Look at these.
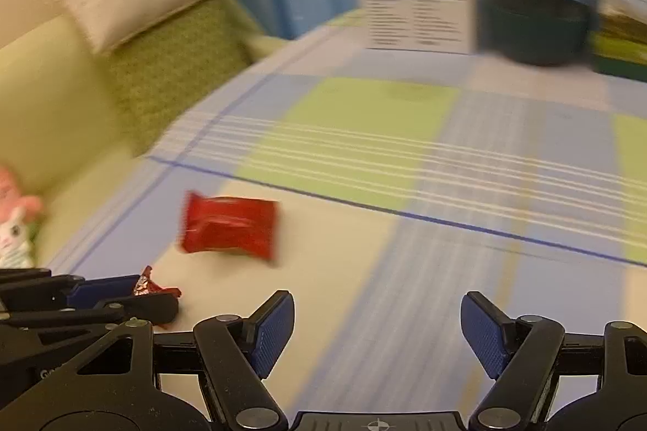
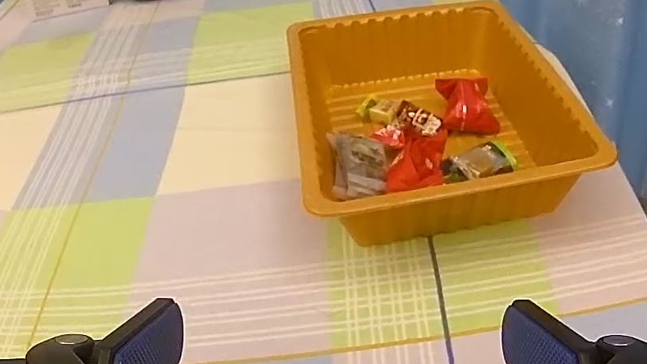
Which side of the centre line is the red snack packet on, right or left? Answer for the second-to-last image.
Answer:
left
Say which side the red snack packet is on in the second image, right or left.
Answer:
right
